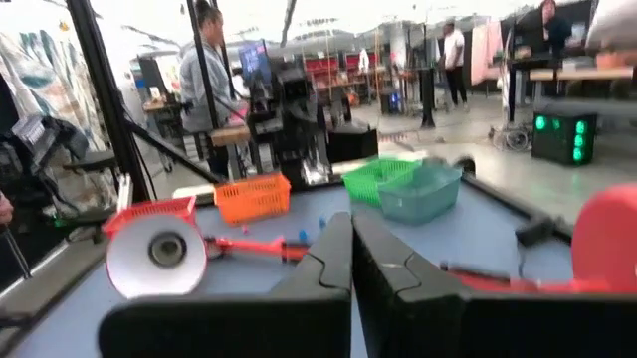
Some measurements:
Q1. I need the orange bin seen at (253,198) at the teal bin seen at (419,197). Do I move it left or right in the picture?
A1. Right

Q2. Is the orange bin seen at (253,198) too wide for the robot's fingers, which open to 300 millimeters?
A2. No

